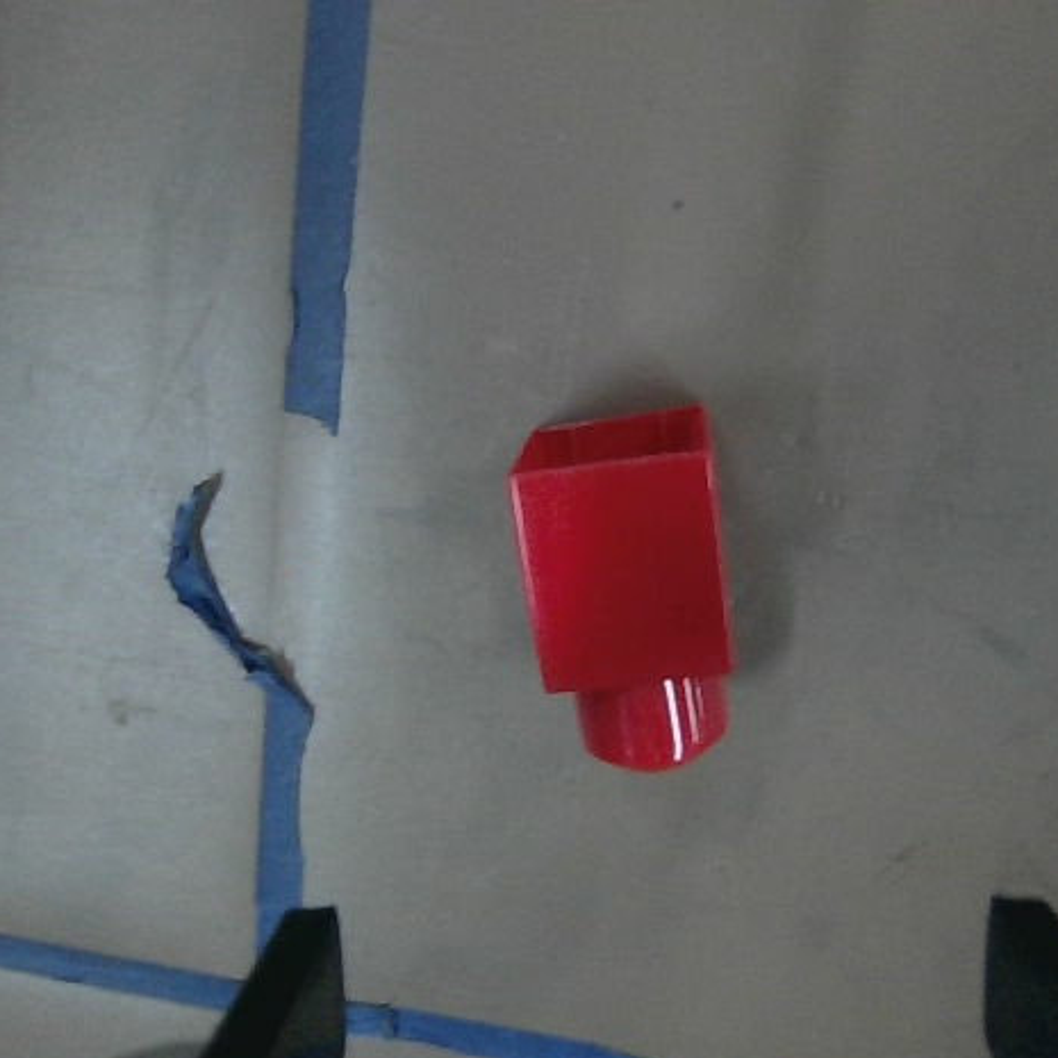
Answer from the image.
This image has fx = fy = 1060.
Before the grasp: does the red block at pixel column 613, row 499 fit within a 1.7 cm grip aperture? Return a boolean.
False
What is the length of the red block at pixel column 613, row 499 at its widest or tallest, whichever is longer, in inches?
~2.4 in.
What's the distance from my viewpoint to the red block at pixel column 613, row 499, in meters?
~0.158 m.
